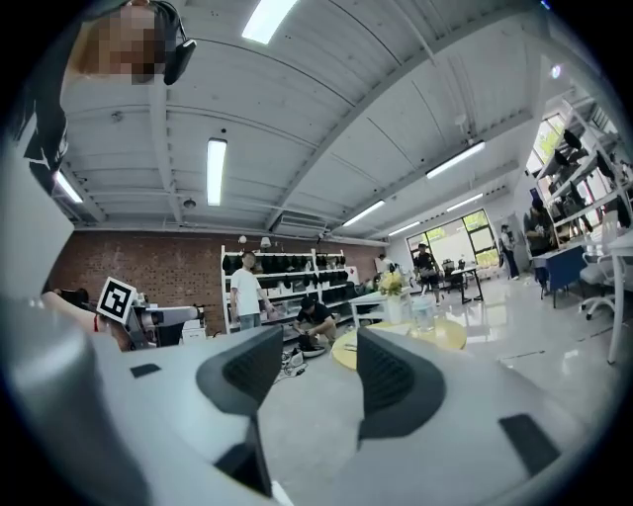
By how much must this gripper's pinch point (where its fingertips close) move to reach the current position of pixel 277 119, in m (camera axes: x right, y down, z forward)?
(-0.491, -1.658, 1.264)

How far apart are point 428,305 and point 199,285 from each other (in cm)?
358.7

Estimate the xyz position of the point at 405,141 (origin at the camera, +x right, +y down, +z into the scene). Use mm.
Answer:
(1377, -1813, 1863)

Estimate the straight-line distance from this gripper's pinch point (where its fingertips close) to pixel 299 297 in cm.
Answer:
318.7

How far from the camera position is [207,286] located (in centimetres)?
262.4

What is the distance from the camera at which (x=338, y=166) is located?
233.7 centimetres

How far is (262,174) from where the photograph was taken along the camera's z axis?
7.272 feet

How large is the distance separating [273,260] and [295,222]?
106.4 centimetres

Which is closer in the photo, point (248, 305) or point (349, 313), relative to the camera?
point (248, 305)

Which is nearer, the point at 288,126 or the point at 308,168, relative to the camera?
the point at 288,126

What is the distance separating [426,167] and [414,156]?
1.444 feet

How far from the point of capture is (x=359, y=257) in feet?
18.324

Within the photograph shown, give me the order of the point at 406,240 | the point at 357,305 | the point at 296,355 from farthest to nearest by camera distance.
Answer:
the point at 406,240, the point at 357,305, the point at 296,355

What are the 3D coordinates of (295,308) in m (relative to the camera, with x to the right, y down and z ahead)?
(-0.501, 1.136, 2.958)

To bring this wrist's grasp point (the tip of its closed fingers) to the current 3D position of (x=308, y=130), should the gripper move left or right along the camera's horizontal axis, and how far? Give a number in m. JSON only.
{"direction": "left", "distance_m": 0.141}

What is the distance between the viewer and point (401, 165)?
2.413m

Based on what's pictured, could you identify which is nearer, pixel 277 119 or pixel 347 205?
pixel 277 119

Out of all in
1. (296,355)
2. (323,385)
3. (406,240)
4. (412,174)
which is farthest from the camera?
(406,240)

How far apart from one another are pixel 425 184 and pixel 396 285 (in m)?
3.671

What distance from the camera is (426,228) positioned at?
4854mm

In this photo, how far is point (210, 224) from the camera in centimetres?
288.5

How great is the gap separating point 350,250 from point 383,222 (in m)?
1.570

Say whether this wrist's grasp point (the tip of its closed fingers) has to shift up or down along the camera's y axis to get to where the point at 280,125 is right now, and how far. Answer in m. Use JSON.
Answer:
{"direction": "up", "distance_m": 1.640}

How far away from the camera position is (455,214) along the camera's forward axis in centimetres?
414.4

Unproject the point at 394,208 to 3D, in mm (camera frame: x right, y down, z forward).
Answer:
(2245, -1390, 4098)

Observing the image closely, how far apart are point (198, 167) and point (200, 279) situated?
2.140 metres

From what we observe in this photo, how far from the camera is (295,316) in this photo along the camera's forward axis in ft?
9.717
